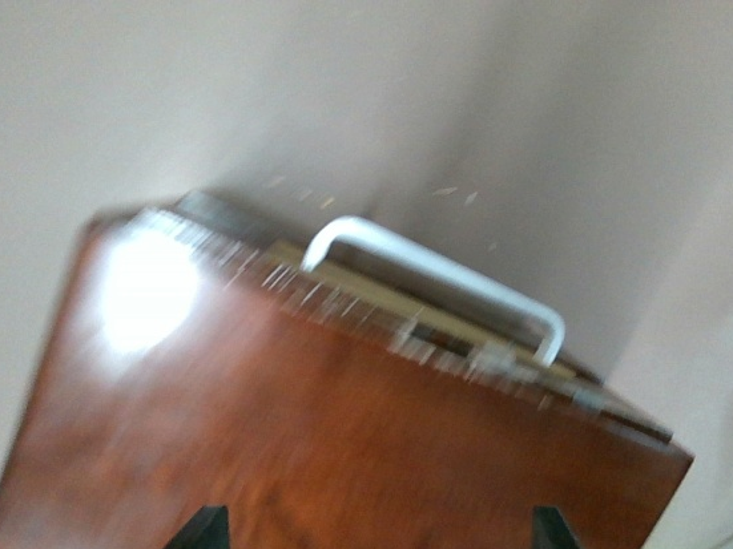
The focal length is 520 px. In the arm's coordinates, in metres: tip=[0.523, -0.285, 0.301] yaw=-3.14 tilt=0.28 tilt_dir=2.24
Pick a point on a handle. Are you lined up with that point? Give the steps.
Handle: pixel (354, 231)
Where the gripper would land: (358, 391)
Error right in the image ≈ 0.005 m
Error up in the image ≈ 0.071 m
Image right, in the arm's axes = (cos(yaw), sin(yaw)) = (cos(-3.14), sin(-3.14)) = (-1.000, -0.002)
Image up, in the arm's axes = (-sin(yaw), cos(yaw)) = (0.002, -1.000)
Move = error right × image right + error up × image up = 0.005 × (-1.000, -0.002) + 0.071 × (0.002, -1.000) = (-0.005, -0.071) m
Goal = tip + move = (0.523, -0.285) + (-0.005, -0.071) = (0.518, -0.356) m
Distance to move = √((-0.005)² + (-0.071)²) = 0.071 m
Lined up (within 0.02 m)? 0.071 ≥ 0.02, so no
